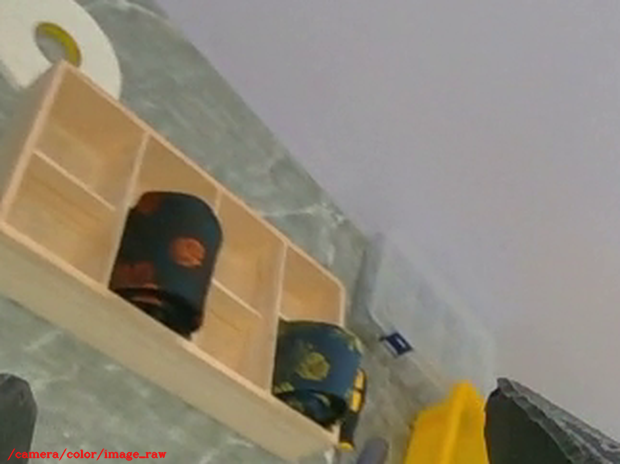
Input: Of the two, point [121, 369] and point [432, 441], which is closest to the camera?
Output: Point [121, 369].
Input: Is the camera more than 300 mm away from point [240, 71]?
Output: Yep.
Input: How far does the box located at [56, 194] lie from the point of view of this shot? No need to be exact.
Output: 552 mm.
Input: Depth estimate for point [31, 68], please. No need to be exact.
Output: 615 mm.
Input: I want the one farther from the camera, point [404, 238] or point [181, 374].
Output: Point [404, 238].
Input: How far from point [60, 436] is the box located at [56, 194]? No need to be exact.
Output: 160 mm.
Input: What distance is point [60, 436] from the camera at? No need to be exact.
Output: 503 mm.
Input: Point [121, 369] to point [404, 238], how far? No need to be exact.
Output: 428 mm.
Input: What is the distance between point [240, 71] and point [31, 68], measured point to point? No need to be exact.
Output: 255 mm.
